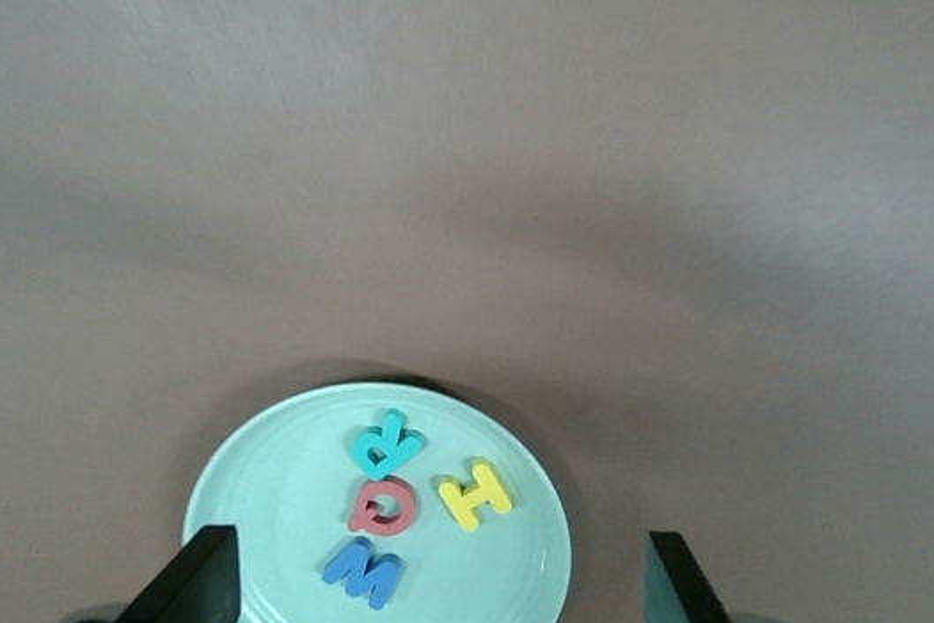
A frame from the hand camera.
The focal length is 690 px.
> Am I supposed to move up or down in my camera frame to point at the mint green plate at [474, 604]? Format: JSON
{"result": "down"}
> Along the line the hand is pointing, how far ahead of the fingertips does the mint green plate at [474, 604] lie in centimeters? No need to be exact. Format: JSON
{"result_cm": 21}
